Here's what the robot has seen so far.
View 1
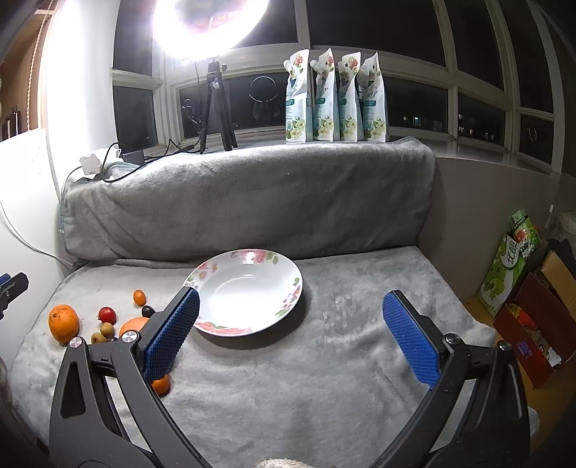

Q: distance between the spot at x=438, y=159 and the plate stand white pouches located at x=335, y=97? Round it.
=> ~10 inches
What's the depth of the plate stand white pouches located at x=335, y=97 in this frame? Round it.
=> ~17 inches
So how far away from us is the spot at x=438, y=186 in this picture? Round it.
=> ~14 inches
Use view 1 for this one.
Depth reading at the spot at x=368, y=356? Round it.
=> ~8 inches
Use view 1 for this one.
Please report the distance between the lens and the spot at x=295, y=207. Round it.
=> ~14 inches
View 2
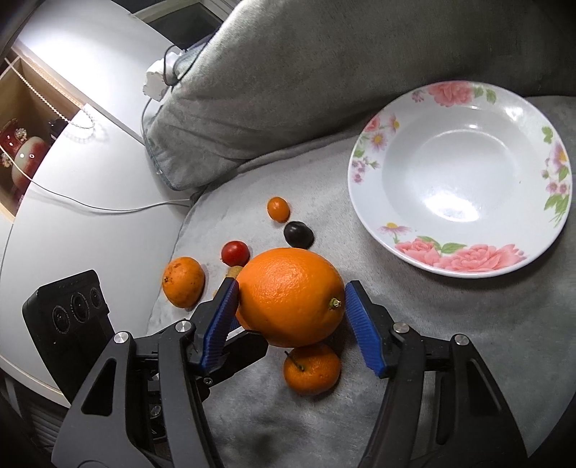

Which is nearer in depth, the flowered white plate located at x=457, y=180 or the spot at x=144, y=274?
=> the flowered white plate located at x=457, y=180
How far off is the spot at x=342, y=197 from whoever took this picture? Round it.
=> ~8 inches
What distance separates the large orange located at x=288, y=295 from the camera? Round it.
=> ~4 inches
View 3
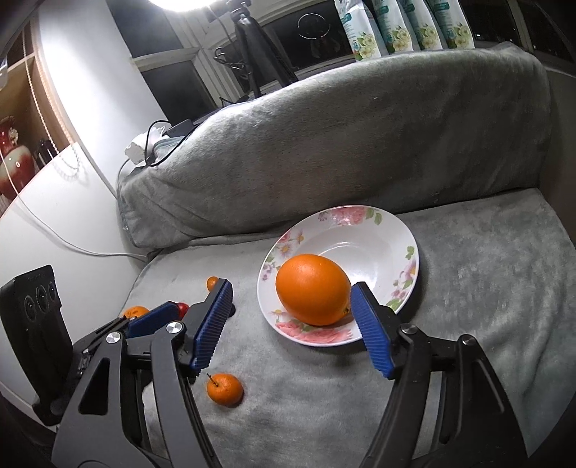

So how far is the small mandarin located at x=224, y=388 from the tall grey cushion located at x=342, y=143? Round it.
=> ~11 inches
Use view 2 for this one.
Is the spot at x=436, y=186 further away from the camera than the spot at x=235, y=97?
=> no
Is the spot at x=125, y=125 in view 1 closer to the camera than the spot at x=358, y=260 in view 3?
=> no
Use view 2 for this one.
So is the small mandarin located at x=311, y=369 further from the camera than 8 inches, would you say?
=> no
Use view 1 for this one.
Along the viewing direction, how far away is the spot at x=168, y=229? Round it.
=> ~14 inches
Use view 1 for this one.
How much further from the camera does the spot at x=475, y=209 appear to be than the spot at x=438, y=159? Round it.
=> ~2 inches
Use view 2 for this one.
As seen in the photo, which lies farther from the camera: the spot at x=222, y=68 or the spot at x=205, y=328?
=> the spot at x=222, y=68
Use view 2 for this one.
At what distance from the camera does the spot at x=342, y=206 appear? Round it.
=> ~8 inches
